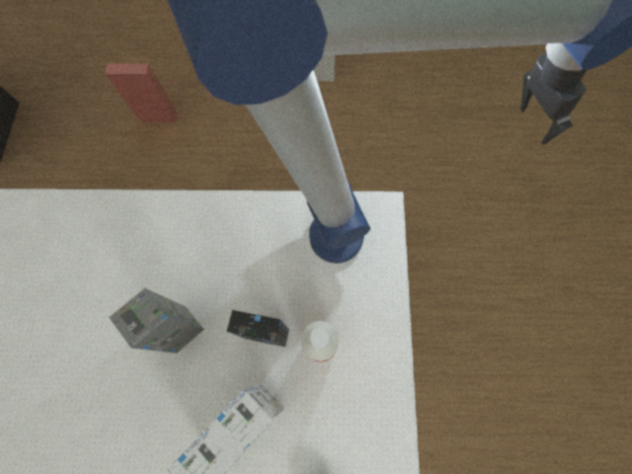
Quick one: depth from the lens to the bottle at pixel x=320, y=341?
Approximately 0.624 meters.
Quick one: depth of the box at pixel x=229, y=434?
Approximately 0.594 meters.
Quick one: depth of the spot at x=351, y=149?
Approximately 1.973 meters.
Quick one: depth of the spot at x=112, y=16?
Approximately 2.296 meters.
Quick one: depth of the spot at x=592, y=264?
Approximately 1.757 meters.
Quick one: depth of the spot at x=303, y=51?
Approximately 0.278 meters.
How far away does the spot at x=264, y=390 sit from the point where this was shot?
Approximately 0.755 meters.
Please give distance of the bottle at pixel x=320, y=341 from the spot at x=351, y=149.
Approximately 1.489 meters.
